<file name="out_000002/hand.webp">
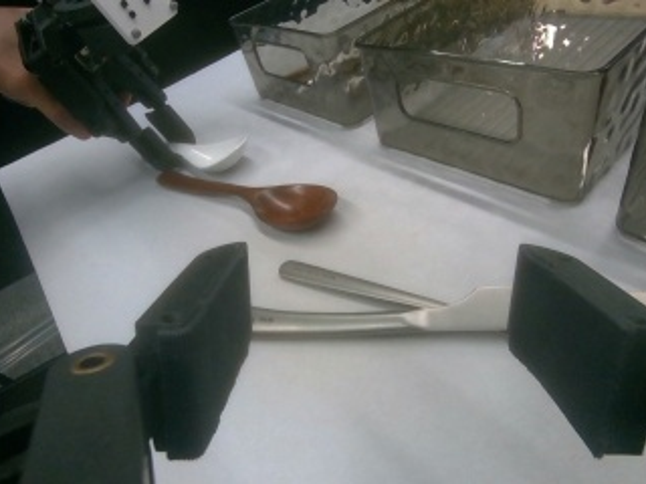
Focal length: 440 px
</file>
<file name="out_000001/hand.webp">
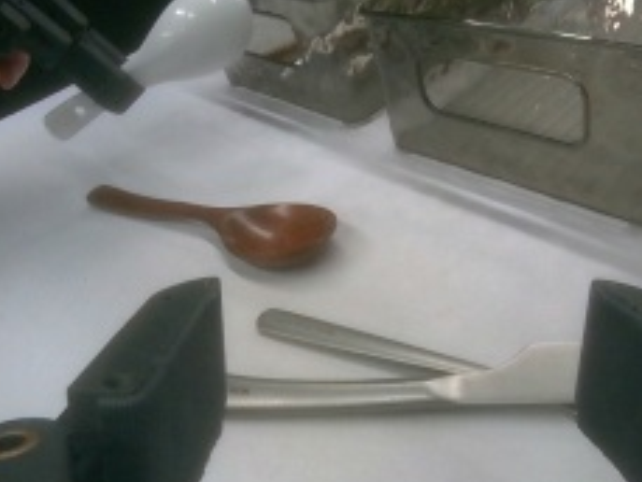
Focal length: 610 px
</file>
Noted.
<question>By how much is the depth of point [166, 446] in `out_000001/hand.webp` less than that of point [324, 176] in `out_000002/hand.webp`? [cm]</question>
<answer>24.8 centimetres.</answer>
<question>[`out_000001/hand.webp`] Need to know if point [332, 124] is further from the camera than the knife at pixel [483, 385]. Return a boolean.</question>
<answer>True</answer>
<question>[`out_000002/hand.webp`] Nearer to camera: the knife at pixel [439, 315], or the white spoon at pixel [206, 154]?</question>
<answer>The knife.</answer>
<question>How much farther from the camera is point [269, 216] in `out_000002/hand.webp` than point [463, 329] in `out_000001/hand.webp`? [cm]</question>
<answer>5.3 centimetres.</answer>
